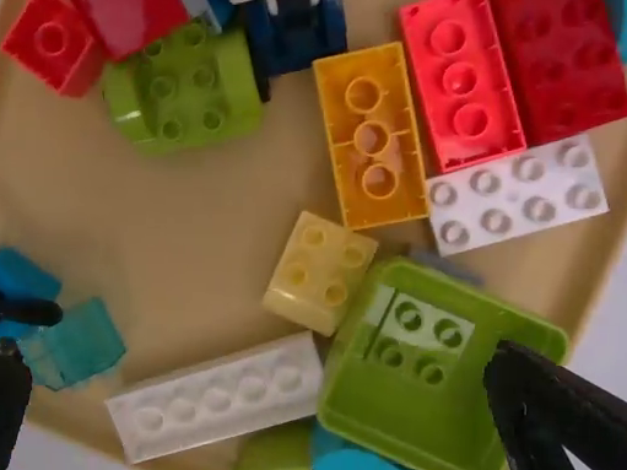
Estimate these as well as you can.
If the orange-yellow brick near 362,85 and the studs-up white brick near 542,188 traded places, would the orange-yellow brick near 362,85 then be on the right or left of the studs-up white brick near 542,188 in the photo? right
Someone directly in front of the camera, looking back at it, wants to face the black propeller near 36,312. Should they turn left or right? right
Dragging a cursor across the photo from the left edge to the right edge, which would it pass first, the orange-yellow brick near 362,85 or the studs-up white brick near 542,188? the orange-yellow brick
Which way should the camera turn, right or left, for the black propeller to leave the frame before whatever is at the centre of the current view does? right
Reading the photo row by row from the top, which of the studs-up white brick near 542,188 or the black propeller would you reach first? the studs-up white brick
